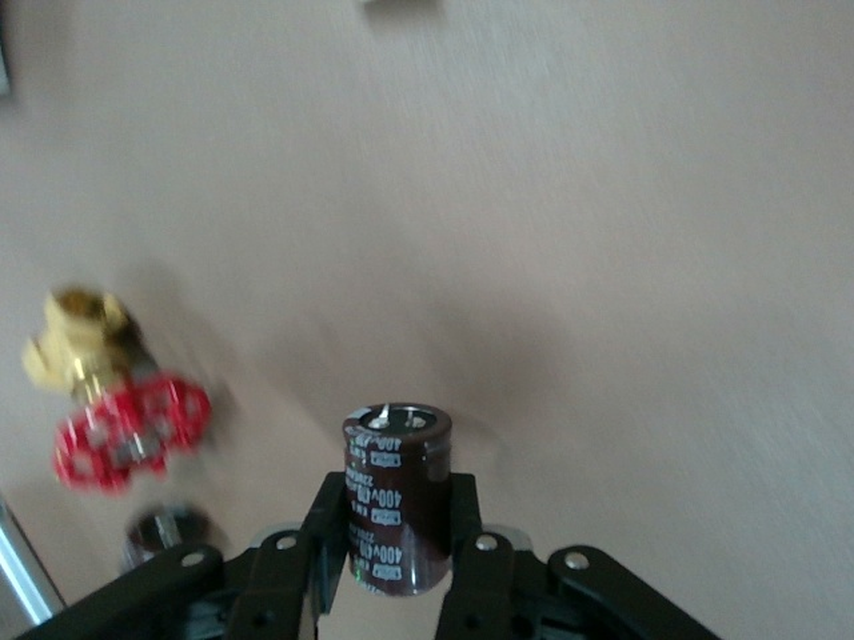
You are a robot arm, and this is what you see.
What is the distance between the camera and the red-handled brass valve (millimeters)?
Answer:
163 mm.
Would a ruler show the dark brown capacitor as wider than 63 mm?
Answer:
Nope.
Length of the dark brown capacitor (longest side) (millimeters)?
Answer:
51 mm.
